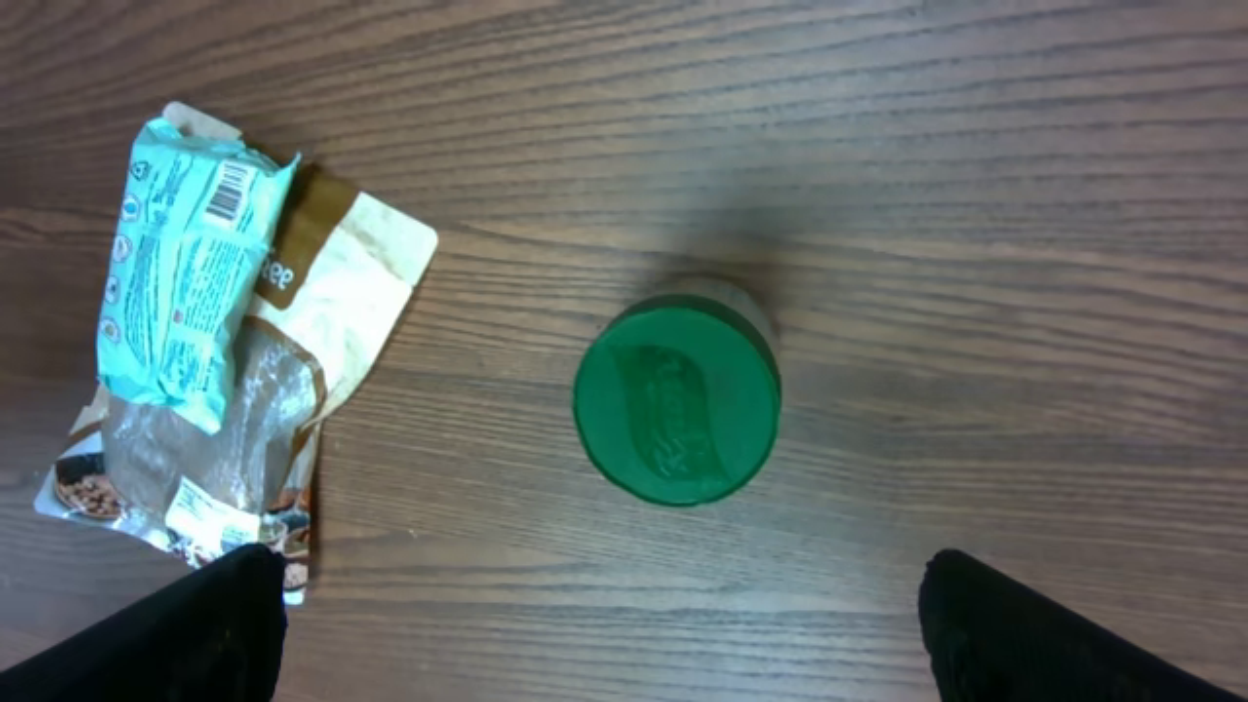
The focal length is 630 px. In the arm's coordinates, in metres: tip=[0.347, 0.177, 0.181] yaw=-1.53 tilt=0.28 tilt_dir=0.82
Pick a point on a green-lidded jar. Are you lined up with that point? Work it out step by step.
Green-lidded jar: pixel (677, 377)
Going straight down, the gripper lands at: (687, 388)
Offset right in the image ≈ -0.003 m
Offset up in the image ≈ 0.003 m
Image right, in the arm's axes = (cos(yaw), sin(yaw)) = (cos(-1.53), sin(-1.53)) = (0.041, -0.999)
Image up, in the arm's axes = (-sin(yaw), cos(yaw)) = (0.999, 0.041)
Move = offset right * image right + offset up * image up = -0.003 * (0.041, -0.999) + 0.003 * (0.999, 0.041) = (0.003, 0.003) m
New position = tip + move = (0.347, 0.177) + (0.003, 0.003) = (0.350, 0.180) m
Length of the move = sqrt(0.003^2 + 0.003^2) = 0.004 m
Lined up (within 0.02 m)? 0.004 < 0.02, so yes
